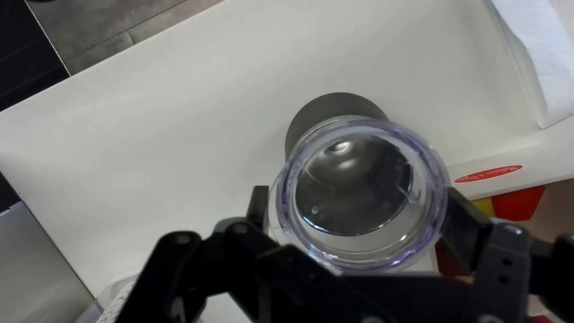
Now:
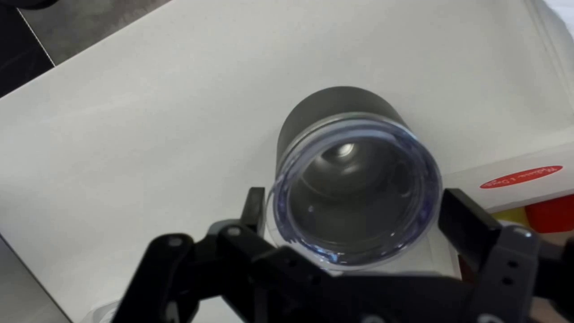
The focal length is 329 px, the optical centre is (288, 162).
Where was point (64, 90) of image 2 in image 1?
[98, 86]
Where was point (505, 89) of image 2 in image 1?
[479, 99]
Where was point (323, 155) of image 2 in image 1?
[325, 151]
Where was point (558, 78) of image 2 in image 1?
[523, 91]
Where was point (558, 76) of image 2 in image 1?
[523, 89]
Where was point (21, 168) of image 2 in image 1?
[54, 153]
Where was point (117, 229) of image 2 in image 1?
[137, 210]
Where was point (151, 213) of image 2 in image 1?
[168, 197]
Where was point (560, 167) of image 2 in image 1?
[521, 166]
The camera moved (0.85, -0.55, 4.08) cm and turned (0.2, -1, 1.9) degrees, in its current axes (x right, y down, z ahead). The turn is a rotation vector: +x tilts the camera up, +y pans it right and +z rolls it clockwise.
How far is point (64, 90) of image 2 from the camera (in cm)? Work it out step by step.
In image 1: (98, 86)
Lens distortion: small
Without the rotation = (98, 86) rotated by (-0.2, 1, -1.9) degrees = (103, 94)
Shift in x = 103 - 64 = 39 px
Pixels from centre = 103 - 288 = -185 px
Depth = (focal length × move right - pixels from centre × move ahead) / shift = (329 × 0.85 - (-185) × 4.08) / 39 = (279.65 - (-754.8)) / 39 = 1034.45 / 39 = 26.5 cm
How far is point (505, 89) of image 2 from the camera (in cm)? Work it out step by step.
In image 1: (479, 99)
Lens distortion: small
Without the rotation = (479, 99) rotated by (-0.2, 1, -1.9) degrees = (484, 93)
Shift in x = 484 - 505 = -21 px
Pixels from centre = 484 - 288 = 196 px
Depth = (focal length × move right - pixels from centre × move ahead) / shift = (329 × 0.85 - 196 × 4.08) / (-21) = (279.65 - 799.68) / (-21) = -520.03 / (-21) = 24.8 cm
